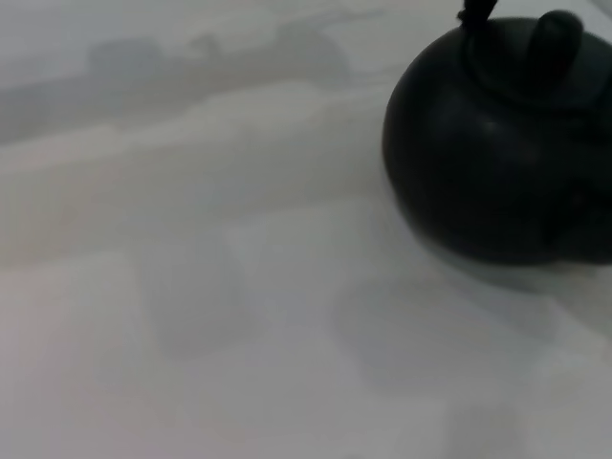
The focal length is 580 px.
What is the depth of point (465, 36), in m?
0.286
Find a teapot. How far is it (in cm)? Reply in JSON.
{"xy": [488, 154], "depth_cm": 25.7}
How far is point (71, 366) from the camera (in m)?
0.256
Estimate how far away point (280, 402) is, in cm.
24.6
